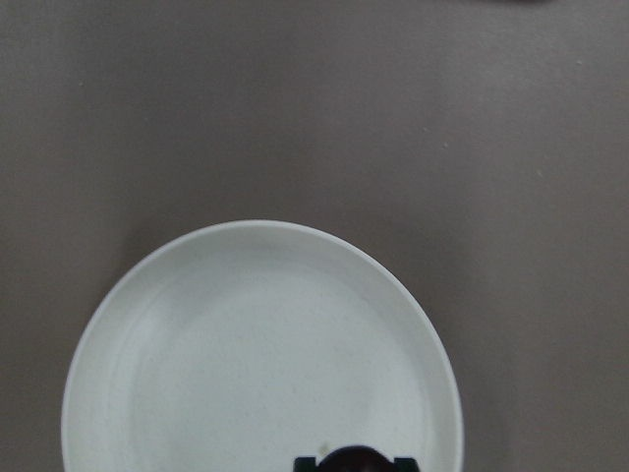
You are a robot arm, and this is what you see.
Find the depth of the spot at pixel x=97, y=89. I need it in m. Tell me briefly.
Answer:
It's roughly 0.285 metres from the lens.
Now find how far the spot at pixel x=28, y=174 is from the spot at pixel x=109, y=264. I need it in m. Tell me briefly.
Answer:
Around 0.080 metres.
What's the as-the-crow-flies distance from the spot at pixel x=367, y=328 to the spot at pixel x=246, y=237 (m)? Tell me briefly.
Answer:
About 0.082 metres apart.
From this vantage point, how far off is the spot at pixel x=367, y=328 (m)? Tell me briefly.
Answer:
Its depth is about 0.245 metres.
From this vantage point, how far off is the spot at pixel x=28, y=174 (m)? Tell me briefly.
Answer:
0.283 metres.
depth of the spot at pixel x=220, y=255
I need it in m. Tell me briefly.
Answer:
About 0.248 metres.
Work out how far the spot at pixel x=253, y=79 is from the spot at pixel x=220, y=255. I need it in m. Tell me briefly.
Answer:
That's roughly 0.110 metres.
